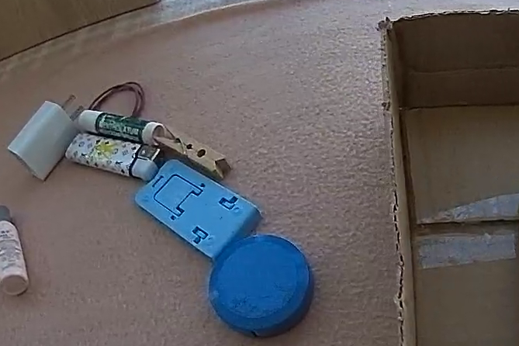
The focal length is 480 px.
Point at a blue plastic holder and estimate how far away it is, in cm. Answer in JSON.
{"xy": [196, 211], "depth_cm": 26.3}
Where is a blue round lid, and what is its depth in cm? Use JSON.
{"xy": [262, 285], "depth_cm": 22.4}
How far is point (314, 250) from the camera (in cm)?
24.2
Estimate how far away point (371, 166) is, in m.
0.258
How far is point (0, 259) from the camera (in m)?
0.269
